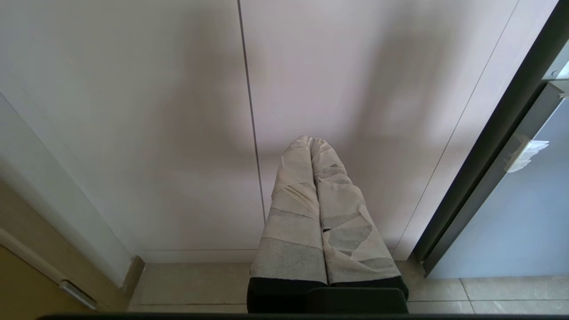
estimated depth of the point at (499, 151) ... 670 mm.
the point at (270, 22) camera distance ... 476 mm.
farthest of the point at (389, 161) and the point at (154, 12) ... The point at (389, 161).
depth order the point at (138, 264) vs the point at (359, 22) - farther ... The point at (138, 264).
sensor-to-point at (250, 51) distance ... 510 mm.
